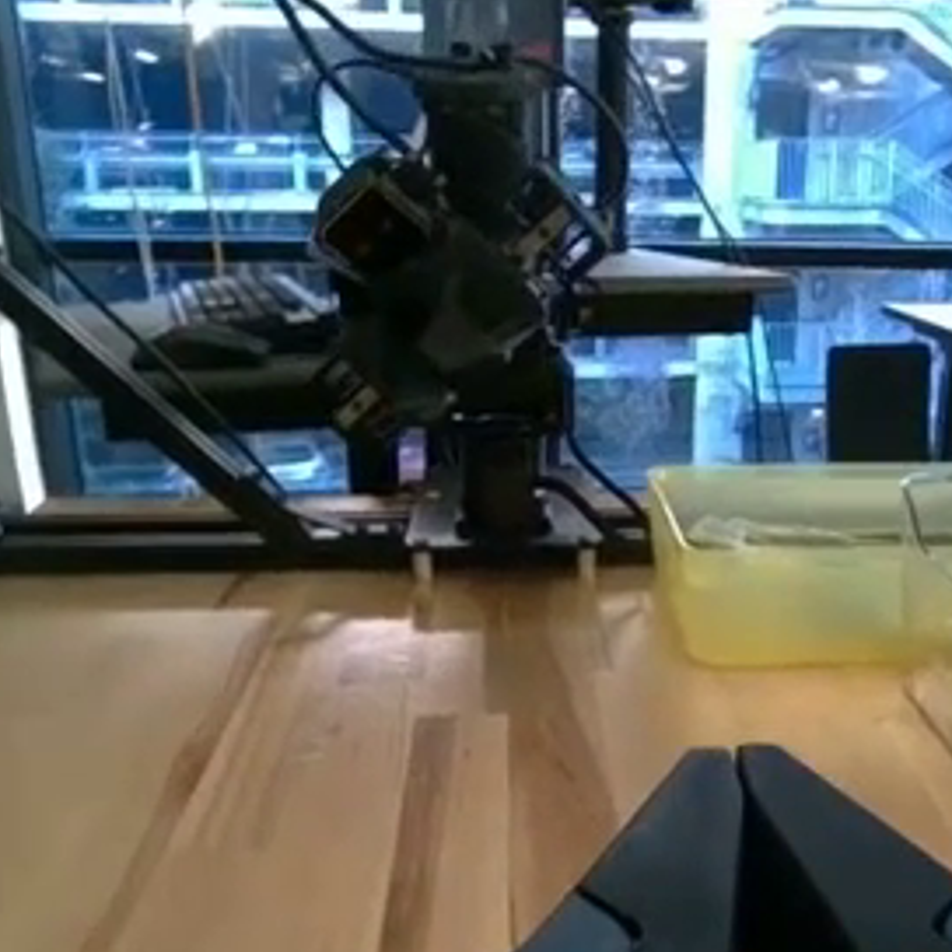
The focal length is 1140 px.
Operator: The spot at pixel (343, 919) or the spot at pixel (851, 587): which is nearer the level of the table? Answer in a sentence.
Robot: Of the spot at pixel (343, 919) and the spot at pixel (851, 587), the spot at pixel (343, 919) is lower.
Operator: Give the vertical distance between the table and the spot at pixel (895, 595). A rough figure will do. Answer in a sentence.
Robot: Relative to the table, the height of the spot at pixel (895, 595) is 4 centimeters.
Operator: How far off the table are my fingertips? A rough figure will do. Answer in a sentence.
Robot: To bring its tips level with the table, the hand must descend 20 centimeters.
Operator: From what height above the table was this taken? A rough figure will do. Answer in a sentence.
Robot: The camera is 25 centimeters above the table.
